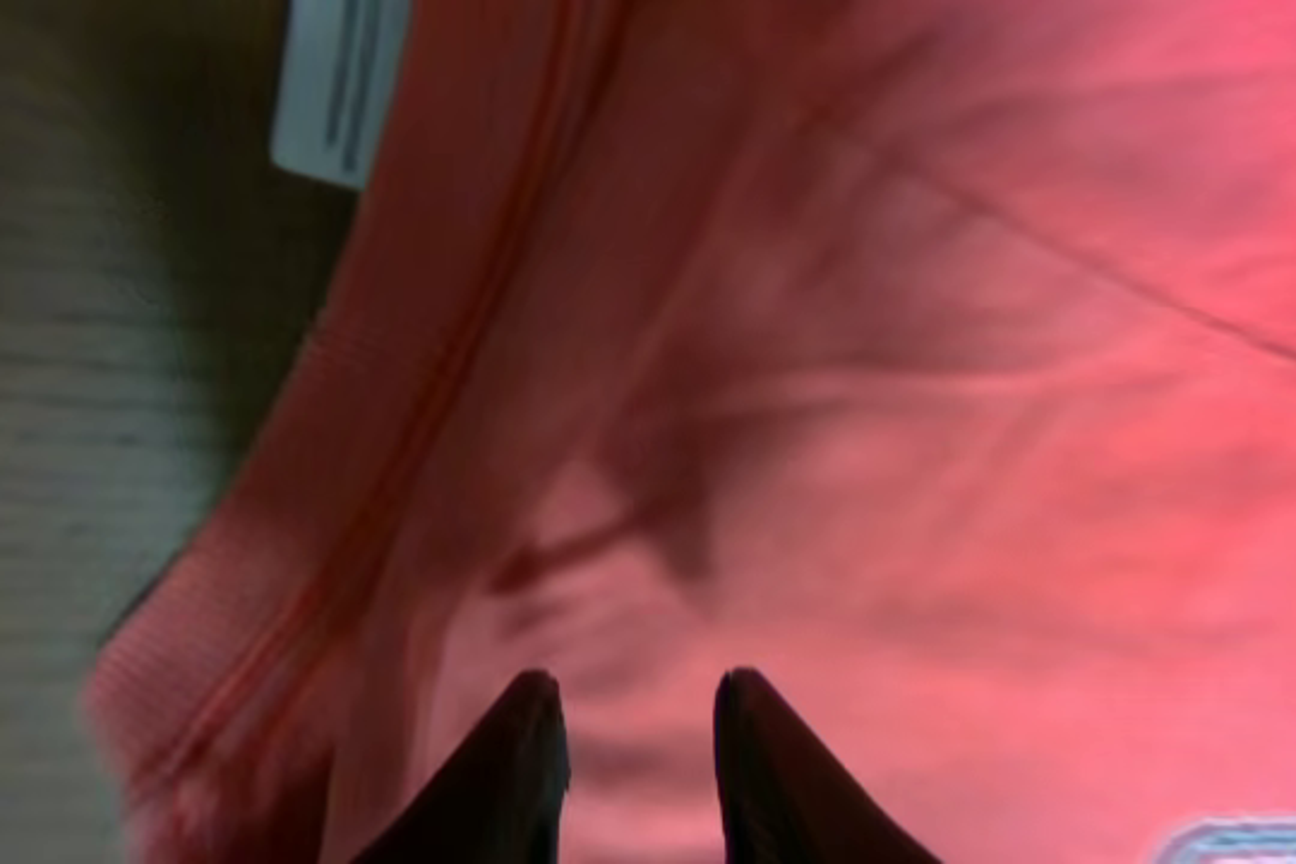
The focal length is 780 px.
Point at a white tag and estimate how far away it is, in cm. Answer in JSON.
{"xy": [334, 85], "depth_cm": 8.4}
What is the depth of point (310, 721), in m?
0.111
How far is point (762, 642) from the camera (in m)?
0.122
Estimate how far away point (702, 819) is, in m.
0.131
